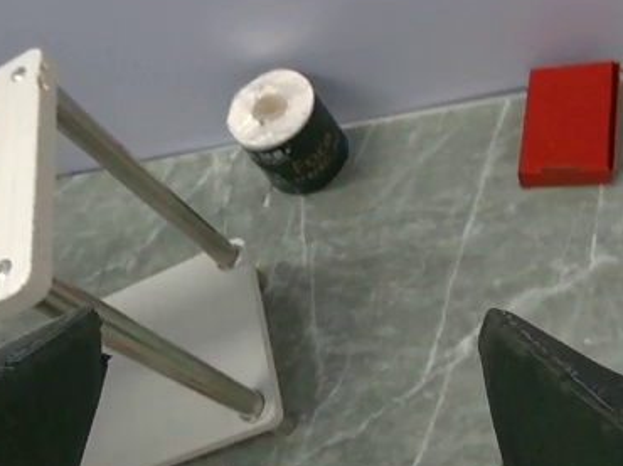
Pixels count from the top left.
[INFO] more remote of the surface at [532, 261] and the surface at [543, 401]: surface at [532, 261]
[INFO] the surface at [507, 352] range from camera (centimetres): 12.7
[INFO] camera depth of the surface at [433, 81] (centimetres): 71.2
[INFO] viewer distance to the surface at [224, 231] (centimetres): 77.8
